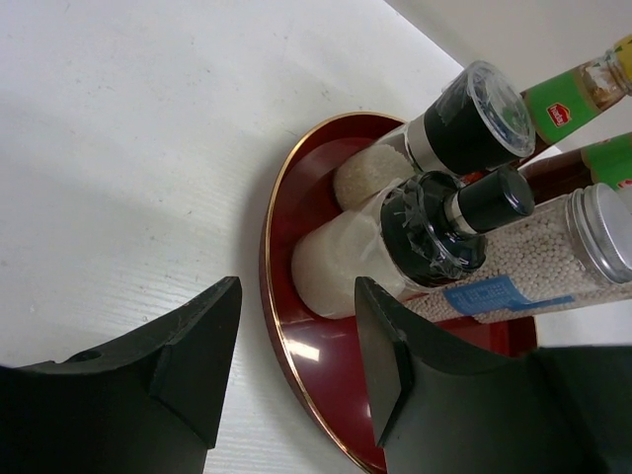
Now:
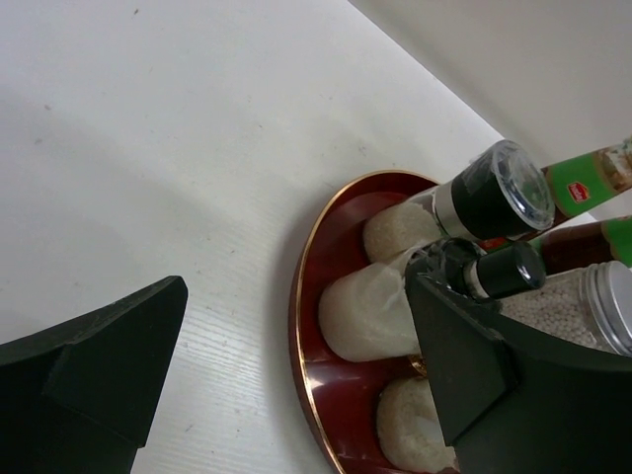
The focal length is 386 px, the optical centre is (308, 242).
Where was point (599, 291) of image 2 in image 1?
[587, 216]
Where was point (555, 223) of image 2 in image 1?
[536, 151]
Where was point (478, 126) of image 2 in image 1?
[446, 64]
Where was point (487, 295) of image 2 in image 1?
[471, 230]
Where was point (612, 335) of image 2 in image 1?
[602, 260]
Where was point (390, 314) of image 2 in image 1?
[369, 264]
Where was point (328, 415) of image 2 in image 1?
[312, 378]
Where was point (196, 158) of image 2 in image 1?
[135, 111]
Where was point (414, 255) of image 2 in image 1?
[389, 194]
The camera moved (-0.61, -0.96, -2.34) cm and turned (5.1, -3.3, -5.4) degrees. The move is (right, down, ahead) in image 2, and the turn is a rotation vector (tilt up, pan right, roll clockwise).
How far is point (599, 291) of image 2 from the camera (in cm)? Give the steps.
In image 1: (587, 216)
Lens distortion: small
Corrected for the turn = (587, 216) rotated by (-5.1, 3.3, 5.4) degrees = (622, 279)
Disparity in x = 622 - 599 = 23 px
Pixels from centre = 622 - 308 = 314 px
Depth = (focal length * move right - pixels from centre * move ahead) / disparity = (386 * (-0.61) - 314 * (-2.34)) / 23 = (-235.46 - (-734.76)) / 23 = 499.3 / 23 = 21.7 cm
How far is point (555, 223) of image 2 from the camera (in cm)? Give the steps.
In image 1: (536, 151)
Lens distortion: small
Corrected for the turn = (536, 151) rotated by (-5.1, 3.3, 5.4) degrees = (570, 207)
Disparity in y = 207 - 223 = -16 px
Pixels from centre = 207 - 242 = -35 px
Depth = (focal length * move down - pixels from centre * move ahead) / disparity = (386 * (-0.96) - (-35) * (-2.34)) / (-16) = (-370.56 - 81.9) / (-16) = -452.46 / (-16) = 28.3 cm
